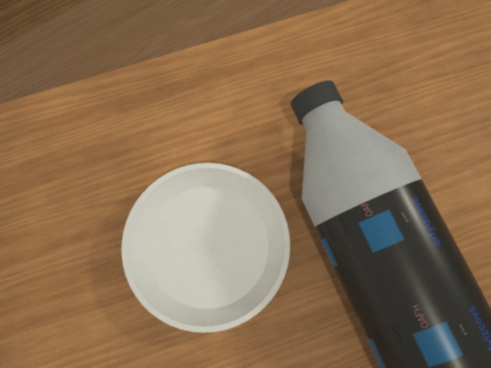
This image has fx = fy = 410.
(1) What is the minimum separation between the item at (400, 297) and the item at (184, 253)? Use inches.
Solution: 0.6 inches.
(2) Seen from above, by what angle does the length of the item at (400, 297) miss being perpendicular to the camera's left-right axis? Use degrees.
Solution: 25 deg.
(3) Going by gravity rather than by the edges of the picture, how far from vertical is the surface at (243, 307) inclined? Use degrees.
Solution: 35 deg.
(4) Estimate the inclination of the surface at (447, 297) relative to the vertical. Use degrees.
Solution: 84 deg.
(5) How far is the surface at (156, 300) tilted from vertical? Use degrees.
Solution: 34 deg.
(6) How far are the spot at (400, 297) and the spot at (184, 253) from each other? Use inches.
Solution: 5.2 inches.
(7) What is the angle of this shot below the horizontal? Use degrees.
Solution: 77 deg.
